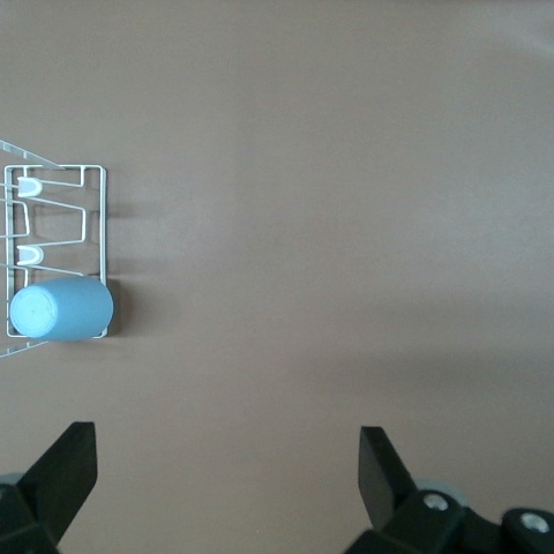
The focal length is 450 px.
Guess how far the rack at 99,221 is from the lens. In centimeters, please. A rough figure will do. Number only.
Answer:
59
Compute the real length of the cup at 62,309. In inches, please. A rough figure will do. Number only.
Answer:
5
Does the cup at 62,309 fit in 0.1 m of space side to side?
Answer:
yes
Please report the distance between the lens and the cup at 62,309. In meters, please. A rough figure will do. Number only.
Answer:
0.45
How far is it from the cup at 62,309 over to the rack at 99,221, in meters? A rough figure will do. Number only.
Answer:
0.18
